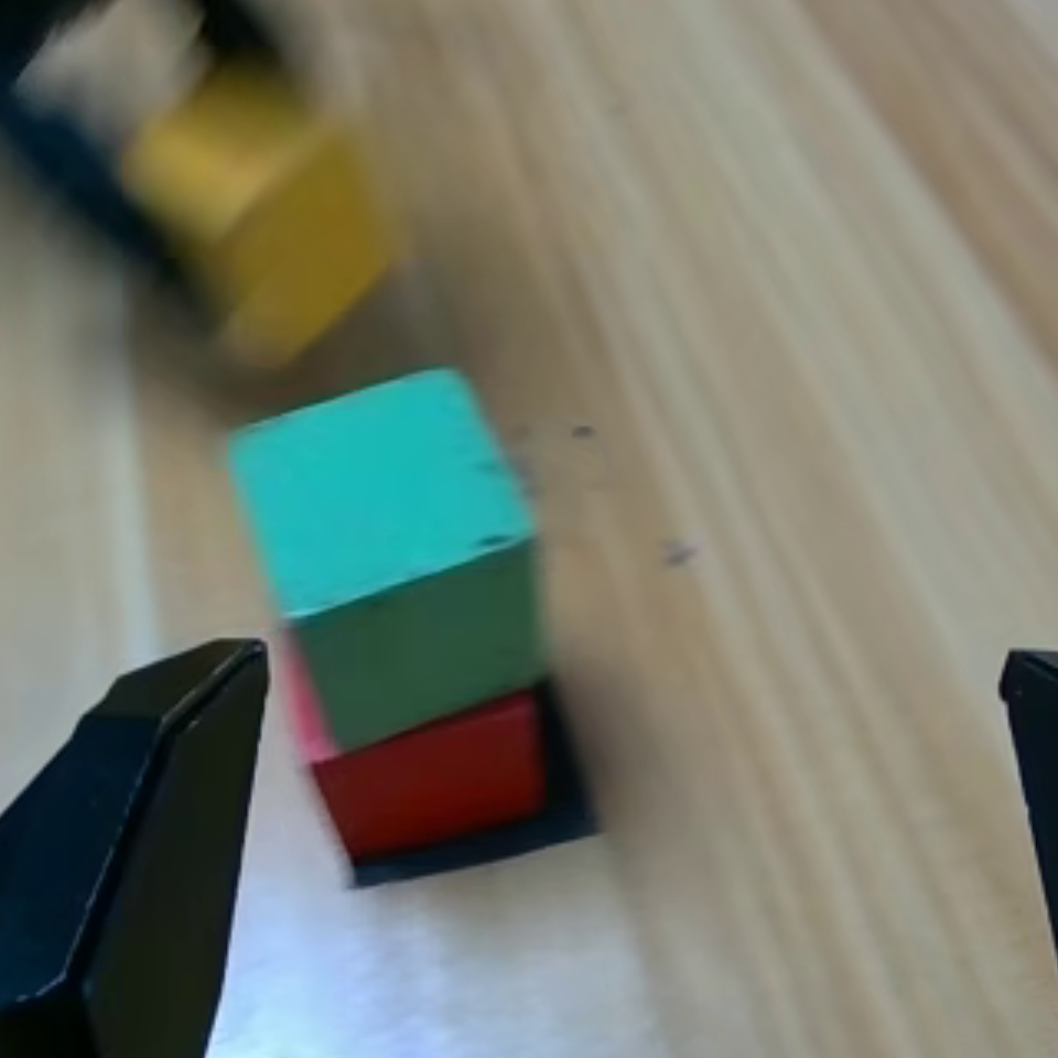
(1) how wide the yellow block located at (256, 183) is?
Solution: roughly 0.046 m
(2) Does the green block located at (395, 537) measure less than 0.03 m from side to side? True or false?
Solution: False.
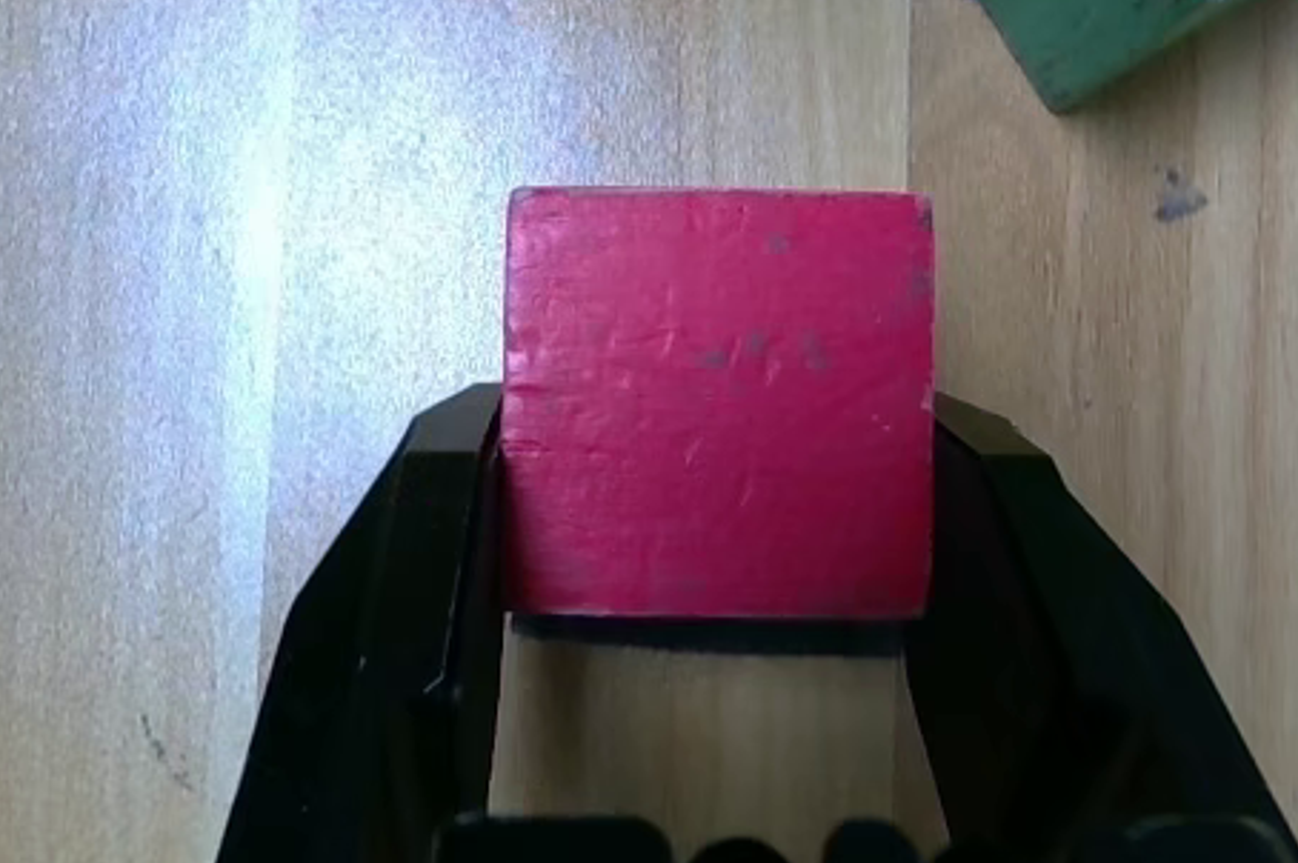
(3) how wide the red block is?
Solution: roughly 0.041 m
